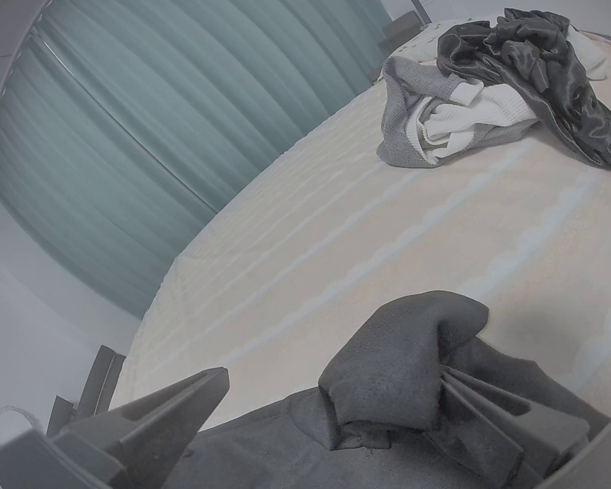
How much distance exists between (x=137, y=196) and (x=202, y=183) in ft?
1.68

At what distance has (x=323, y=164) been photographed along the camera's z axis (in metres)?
0.46

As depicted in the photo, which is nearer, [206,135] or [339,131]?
[339,131]

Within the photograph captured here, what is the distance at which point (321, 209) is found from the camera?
313 millimetres

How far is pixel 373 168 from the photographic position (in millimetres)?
296

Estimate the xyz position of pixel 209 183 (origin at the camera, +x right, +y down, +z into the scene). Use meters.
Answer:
(-0.644, -0.417, 1.335)

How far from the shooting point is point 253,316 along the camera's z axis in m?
0.25

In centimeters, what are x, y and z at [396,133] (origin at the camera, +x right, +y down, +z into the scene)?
(10.8, -13.7, 22.9)

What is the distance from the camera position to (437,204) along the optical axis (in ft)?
0.57

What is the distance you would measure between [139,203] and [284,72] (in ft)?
4.25

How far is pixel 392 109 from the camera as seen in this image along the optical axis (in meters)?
0.23

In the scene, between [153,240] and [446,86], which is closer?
[446,86]

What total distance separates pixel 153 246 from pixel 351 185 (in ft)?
5.79

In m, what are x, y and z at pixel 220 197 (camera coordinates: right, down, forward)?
(-0.584, -0.330, 1.398)

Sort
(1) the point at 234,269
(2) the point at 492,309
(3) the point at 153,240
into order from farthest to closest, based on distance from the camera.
1. (3) the point at 153,240
2. (1) the point at 234,269
3. (2) the point at 492,309

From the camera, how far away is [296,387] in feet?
0.47

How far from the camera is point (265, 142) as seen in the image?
1.25 metres

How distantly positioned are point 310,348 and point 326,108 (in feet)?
4.54

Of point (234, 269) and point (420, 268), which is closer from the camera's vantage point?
point (420, 268)

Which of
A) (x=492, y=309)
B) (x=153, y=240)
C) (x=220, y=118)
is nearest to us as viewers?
(x=492, y=309)

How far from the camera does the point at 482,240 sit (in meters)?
0.12

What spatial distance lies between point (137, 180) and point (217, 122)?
694 mm

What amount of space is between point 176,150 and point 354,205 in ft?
4.58
